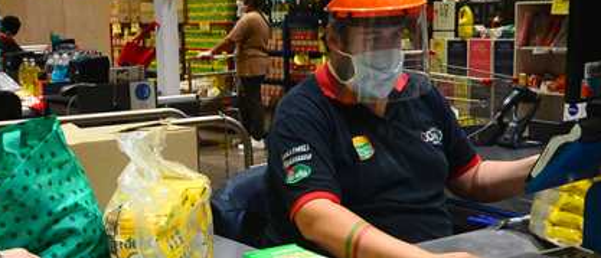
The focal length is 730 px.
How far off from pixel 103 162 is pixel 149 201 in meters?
0.71

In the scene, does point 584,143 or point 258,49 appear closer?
point 584,143

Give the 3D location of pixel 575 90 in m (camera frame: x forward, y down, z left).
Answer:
(1.46, -0.08, -0.53)

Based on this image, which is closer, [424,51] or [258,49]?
[424,51]

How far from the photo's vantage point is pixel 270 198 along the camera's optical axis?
2207mm

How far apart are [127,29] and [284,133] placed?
25.8ft

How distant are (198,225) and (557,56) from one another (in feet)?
21.0

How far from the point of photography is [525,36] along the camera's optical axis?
7116 mm

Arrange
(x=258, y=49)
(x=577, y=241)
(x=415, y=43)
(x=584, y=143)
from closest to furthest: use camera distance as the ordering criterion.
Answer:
(x=584, y=143)
(x=577, y=241)
(x=415, y=43)
(x=258, y=49)

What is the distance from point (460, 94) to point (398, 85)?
3.52 m

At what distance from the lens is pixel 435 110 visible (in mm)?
2342

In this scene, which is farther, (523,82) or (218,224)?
(523,82)

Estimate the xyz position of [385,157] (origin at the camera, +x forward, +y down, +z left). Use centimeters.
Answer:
(216, 8, -24)

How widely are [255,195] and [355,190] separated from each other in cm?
32

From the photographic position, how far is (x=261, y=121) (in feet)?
28.1

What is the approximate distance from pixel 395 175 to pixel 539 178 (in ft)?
2.06

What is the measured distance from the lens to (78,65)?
6.06 meters

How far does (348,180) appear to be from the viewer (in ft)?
7.00

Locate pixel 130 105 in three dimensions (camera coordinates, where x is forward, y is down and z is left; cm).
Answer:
(476, -15, 112)

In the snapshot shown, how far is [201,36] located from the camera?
1006cm

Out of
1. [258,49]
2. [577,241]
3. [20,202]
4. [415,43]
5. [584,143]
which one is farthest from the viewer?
[258,49]

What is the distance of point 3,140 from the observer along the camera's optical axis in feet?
4.43

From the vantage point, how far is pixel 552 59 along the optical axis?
286 inches
